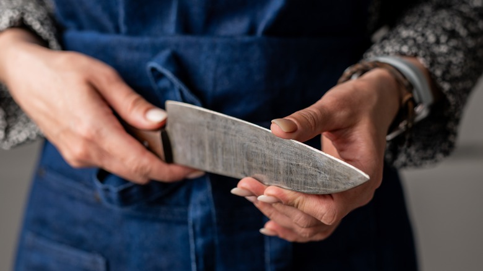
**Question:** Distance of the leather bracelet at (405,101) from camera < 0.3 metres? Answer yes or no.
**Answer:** no

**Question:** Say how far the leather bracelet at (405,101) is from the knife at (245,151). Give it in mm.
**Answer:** roughly 153 millimetres

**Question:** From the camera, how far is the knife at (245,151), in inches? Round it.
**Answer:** roughly 23 inches

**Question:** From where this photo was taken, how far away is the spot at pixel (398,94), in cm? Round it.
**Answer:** roughly 65 centimetres

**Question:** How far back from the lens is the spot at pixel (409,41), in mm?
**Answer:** roughly 700 millimetres

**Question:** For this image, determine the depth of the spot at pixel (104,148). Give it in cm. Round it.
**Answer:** roughly 69 centimetres

